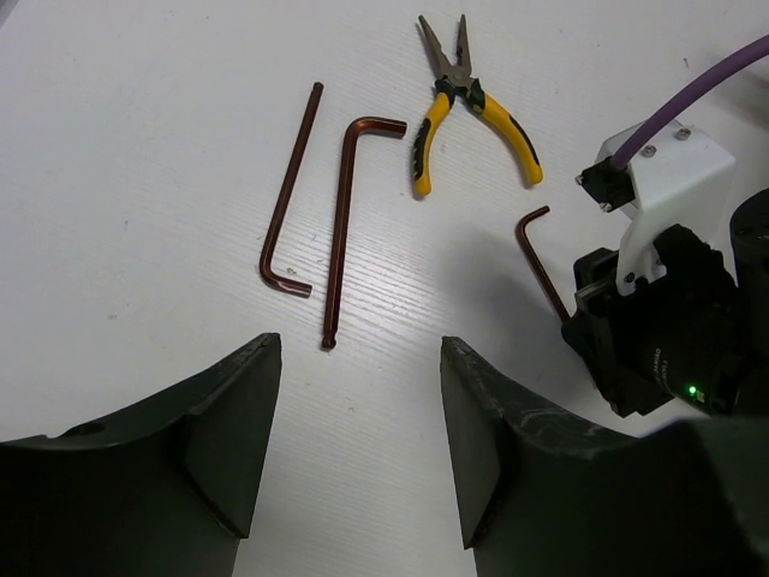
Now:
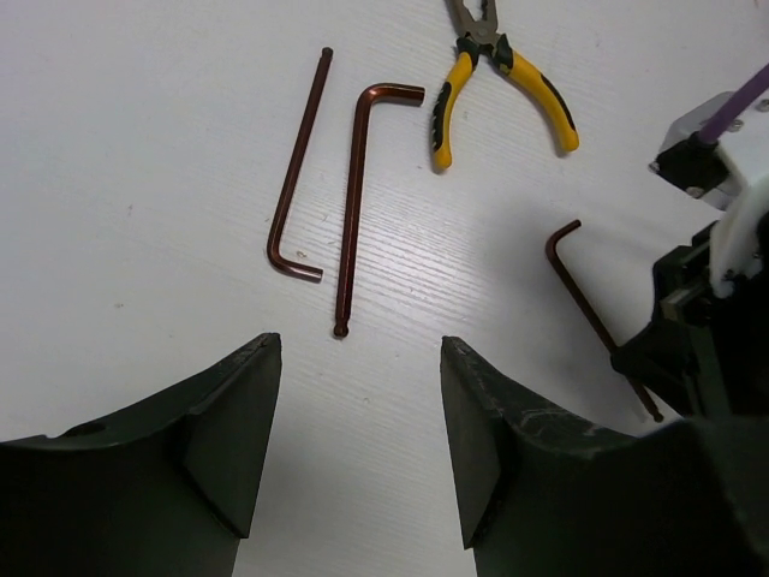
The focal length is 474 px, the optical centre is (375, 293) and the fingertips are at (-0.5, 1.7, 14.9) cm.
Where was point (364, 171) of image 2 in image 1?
[351, 195]
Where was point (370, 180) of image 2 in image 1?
[356, 204]
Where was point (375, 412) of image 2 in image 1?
[359, 421]
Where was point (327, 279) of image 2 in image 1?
[315, 294]
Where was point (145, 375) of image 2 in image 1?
[137, 386]
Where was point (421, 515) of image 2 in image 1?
[402, 519]
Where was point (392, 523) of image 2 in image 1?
[375, 528]
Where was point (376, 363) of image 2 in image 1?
[361, 374]
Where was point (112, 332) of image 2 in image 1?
[104, 343]
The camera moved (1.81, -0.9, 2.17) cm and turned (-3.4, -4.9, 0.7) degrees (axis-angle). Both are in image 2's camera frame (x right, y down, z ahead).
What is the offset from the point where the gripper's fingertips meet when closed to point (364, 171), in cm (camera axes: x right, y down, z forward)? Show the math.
Same point in image 1: (351, 195)
Lens distortion: small
Corrected for the turn = (351, 195) rotated by (3.4, 4.9, -0.7) degrees = (390, 165)
Disparity in x = 390 - 364 = 26 px
Pixels from centre = 390 - 375 = 15 px
Depth = (focal length * move right - pixels from centre * move ahead) / disparity = (474 * 1.81 - 15 * 2.17) / 26 = (857.94 - 32.55) / 26 = 825.39 / 26 = 31.7 cm
Right of the camera = (x - centre x) * depth / focal length = (364 - 375) * 31.7 / 474 = -0.7 cm
Down from the camera = (y - centre y) * depth / focal length = (171 - 293) * 31.7 / 474 = -8.2 cm
Offset = (right, down, depth) - fingertips = (-0.7, -8.2, 31.7) - (-0.5, 1.7, 14.9) = (-0.2, -9.9, 16.8) cm
Between the fingers? no
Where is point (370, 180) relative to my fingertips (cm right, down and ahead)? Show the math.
Same point in image 1: (356, 204)
Lens distortion: small
Corrected for the turn = (356, 204) rotated by (3.4, 4.9, -0.7) degrees = (395, 174)
Disparity in x = 395 - 370 = 25 px
Pixels from centre = 395 - 375 = 20 px
Depth = (focal length * move right - pixels from centre * move ahead) / disparity = (474 * 1.81 - 20 * 2.17) / 25 = (857.94 - 43.4) / 25 = 814.54 / 25 = 32.6 cm
Right of the camera = (x - centre x) * depth / focal length = (370 - 375) * 32.6 / 474 = -0.3 cm
Down from the camera = (y - centre y) * depth / focal length = (180 - 293) * 32.6 / 474 = -7.8 cm
Offset = (right, down, depth) - fingertips = (-0.3, -7.8, 32.6) - (-0.5, 1.7, 14.9) = (0.2, -9.5, 17.7) cm
Between the fingers? no
